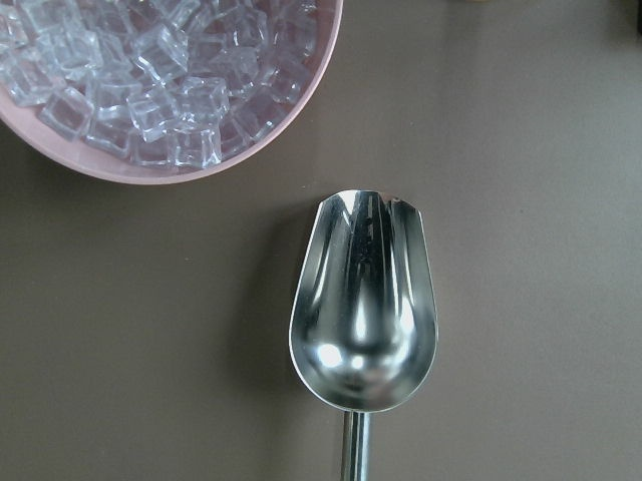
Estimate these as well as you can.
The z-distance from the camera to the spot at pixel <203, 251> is 34.2 centimeters.
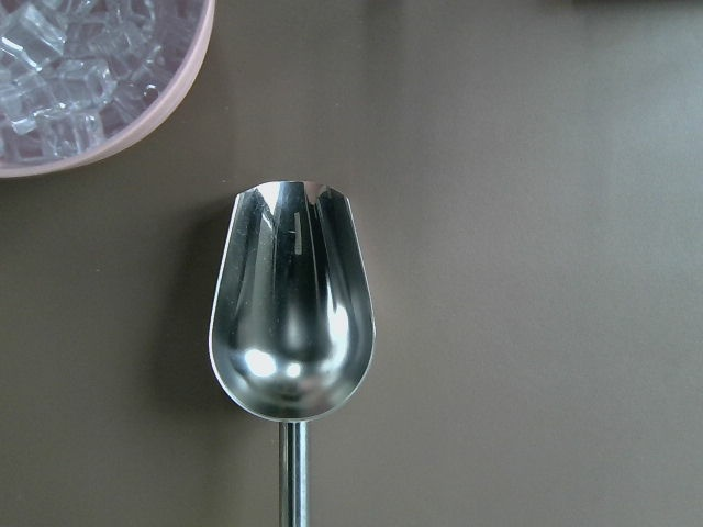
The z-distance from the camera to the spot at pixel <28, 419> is 33.5 centimeters.
